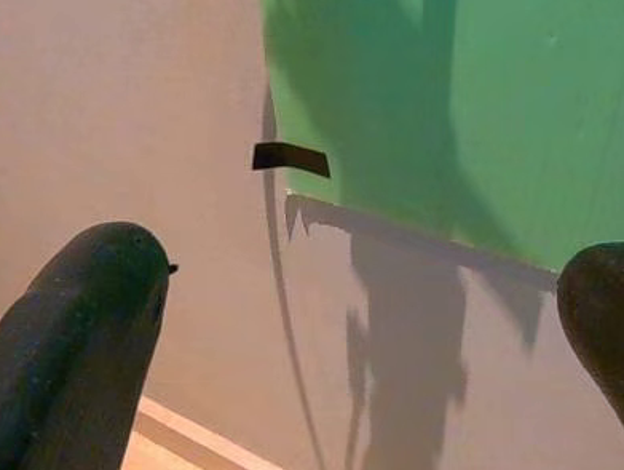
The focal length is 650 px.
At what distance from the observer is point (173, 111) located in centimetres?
39.4

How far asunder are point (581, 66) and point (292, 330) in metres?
0.318

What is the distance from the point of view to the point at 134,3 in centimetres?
35.0

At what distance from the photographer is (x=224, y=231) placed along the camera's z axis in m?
0.455

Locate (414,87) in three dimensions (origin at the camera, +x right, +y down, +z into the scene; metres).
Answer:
(0.045, -0.066, 0.284)

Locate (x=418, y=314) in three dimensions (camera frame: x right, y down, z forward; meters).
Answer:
(0.066, 0.049, 0.402)

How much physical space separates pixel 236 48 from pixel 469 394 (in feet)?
0.883

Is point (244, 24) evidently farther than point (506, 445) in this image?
No

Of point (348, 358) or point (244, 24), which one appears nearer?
point (244, 24)

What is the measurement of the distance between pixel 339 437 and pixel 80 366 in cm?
54.9

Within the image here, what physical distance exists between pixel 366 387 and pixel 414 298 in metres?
0.135

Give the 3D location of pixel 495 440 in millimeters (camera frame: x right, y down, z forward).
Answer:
(128, 144, 454)

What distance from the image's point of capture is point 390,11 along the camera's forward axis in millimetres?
265

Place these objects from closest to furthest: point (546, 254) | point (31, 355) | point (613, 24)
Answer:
1. point (31, 355)
2. point (613, 24)
3. point (546, 254)

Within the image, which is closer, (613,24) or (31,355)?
(31,355)

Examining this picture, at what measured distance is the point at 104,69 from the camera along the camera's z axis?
40.5 cm

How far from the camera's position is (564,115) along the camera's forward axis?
0.255 metres

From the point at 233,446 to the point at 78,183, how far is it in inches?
15.19

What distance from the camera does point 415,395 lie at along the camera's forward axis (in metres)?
0.472

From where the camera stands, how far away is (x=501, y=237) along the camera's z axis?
31.7 cm

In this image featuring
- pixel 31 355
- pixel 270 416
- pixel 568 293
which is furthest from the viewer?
pixel 270 416

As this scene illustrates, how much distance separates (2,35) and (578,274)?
0.455 metres

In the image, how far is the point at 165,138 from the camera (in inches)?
16.46
